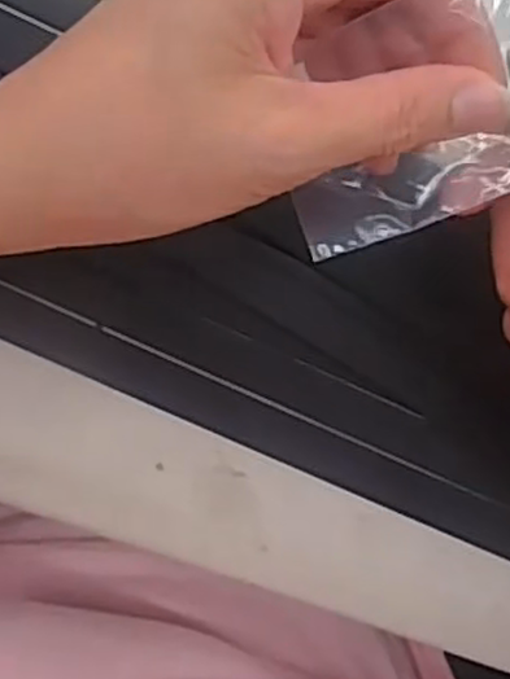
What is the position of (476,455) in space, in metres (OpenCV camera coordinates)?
(0.075, 0.037, 0.314)

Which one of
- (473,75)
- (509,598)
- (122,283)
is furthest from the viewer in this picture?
(509,598)

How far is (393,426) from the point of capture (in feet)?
1.032

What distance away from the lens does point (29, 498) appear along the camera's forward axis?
1.005 feet

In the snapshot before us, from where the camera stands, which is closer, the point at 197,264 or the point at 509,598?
the point at 197,264

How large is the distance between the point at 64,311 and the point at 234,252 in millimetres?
58

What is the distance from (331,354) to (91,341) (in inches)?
3.15

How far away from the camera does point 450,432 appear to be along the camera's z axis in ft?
1.030

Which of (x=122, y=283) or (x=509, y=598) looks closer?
(x=122, y=283)

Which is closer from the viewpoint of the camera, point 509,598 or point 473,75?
point 473,75

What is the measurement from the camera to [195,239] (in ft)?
0.960

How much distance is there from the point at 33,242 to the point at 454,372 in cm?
16.5

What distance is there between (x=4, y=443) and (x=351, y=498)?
11.6 cm

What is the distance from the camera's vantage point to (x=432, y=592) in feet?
1.065

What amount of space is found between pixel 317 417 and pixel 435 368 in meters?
0.043

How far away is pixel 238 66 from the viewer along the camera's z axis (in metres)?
0.189

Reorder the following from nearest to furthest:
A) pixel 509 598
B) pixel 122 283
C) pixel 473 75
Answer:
pixel 473 75, pixel 122 283, pixel 509 598

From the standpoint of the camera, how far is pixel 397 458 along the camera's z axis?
1.036ft

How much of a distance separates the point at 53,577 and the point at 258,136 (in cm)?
23.9

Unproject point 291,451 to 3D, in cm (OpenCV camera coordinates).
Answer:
(1.2, 3.6, 31.3)

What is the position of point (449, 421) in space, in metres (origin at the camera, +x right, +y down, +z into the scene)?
(0.066, 0.026, 0.313)

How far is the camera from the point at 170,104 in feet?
0.610

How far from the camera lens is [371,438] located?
1.032 ft
